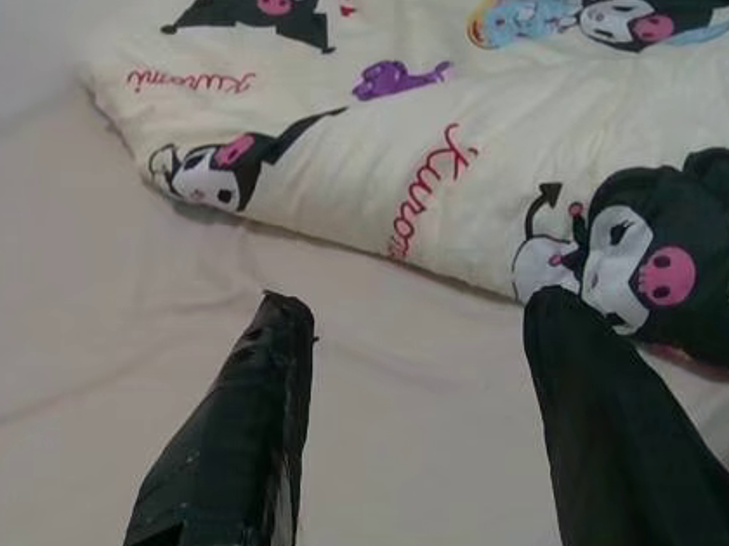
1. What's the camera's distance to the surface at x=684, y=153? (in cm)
51.3
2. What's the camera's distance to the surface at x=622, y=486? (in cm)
7.2
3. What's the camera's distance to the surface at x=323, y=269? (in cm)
65.0
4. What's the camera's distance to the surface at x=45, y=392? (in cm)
60.9
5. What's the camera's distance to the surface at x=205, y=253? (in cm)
69.7
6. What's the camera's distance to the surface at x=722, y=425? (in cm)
50.9
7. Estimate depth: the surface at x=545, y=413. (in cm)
9.7
